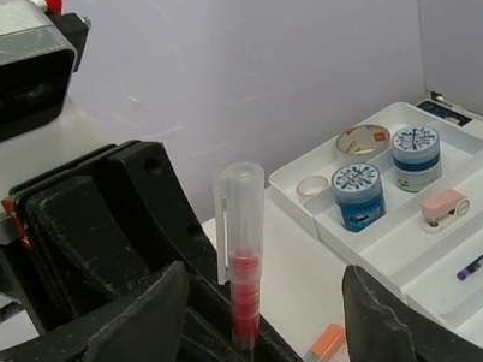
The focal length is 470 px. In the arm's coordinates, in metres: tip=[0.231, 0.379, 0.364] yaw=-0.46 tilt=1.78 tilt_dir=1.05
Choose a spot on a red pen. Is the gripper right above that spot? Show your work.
Red pen: at (239, 184)
Spot straight below the gripper: (263, 276)
Error right in the picture: about 0.002 m
Error up in the picture: about 0.007 m
Picture right, in the arm's axes = (cos(yaw), sin(yaw)) = (cos(-0.46), sin(-0.46)) = (0.896, -0.444)
Picture up, in the arm's axes = (-sin(yaw), cos(yaw)) = (0.444, 0.896)
Move = error right * picture right + error up * picture up = 0.002 * (0.896, -0.444) + 0.007 * (0.444, 0.896) = (0.005, 0.005) m
Goal = tip + move = (0.231, 0.379) + (0.005, 0.005) = (0.236, 0.384) m
Distance to move = sqrt(0.005^2 + 0.005^2) = 0.007 m
Lined up (within 0.02 m)? 0.007 < 0.02, so yes
